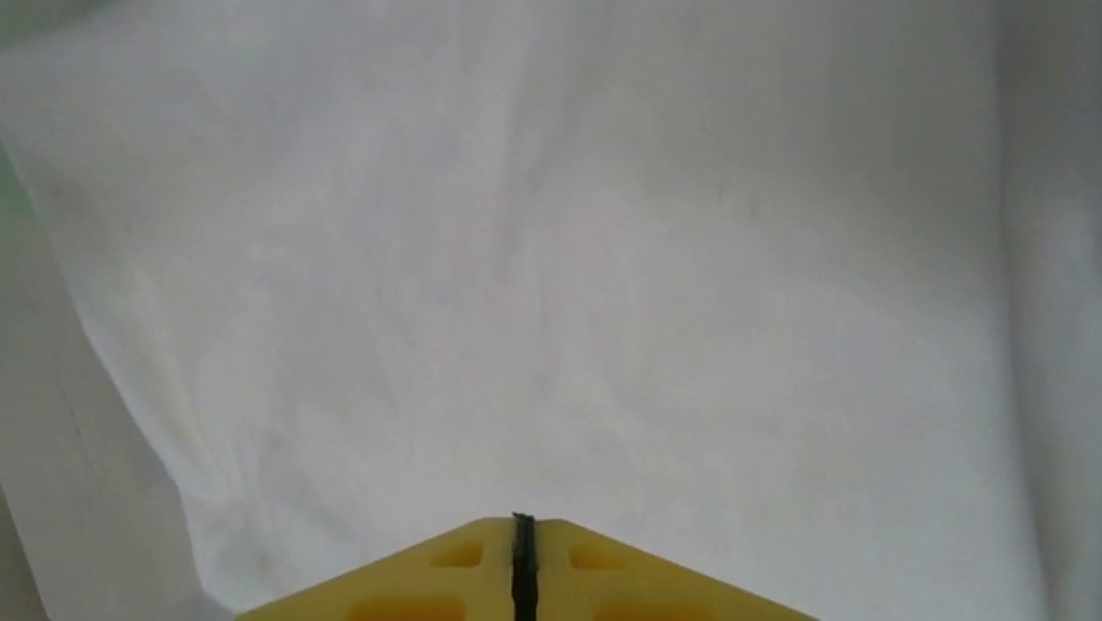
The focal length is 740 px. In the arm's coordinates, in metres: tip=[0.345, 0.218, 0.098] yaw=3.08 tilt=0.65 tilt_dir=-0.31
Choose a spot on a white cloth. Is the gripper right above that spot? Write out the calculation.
White cloth: at (542, 212)
Going straight down, the gripper lands at: (760, 347)
Error right in the picture ≈ -0.057 m
Error up in the picture ≈ 0.023 m
Picture right, in the arm's axes = (cos(yaw), sin(yaw)) = (cos(3.08), sin(3.08)) = (-0.998, 0.062)
Picture up, in the arm's axes = (-sin(yaw), cos(yaw)) = (-0.062, -0.998)
Move = error right × picture right + error up × picture up = -0.057 × (-0.998, 0.062) + 0.023 × (-0.062, -0.998) = (0.055, -0.026) m
Goal = tip + move = (0.345, 0.218) + (0.055, -0.026) = (0.400, 0.192) m
Distance to move = √(0.055² + (-0.026)²) = 0.061 m
Lined up (within 0.02 m)? 0.061 ≥ 0.02, so no
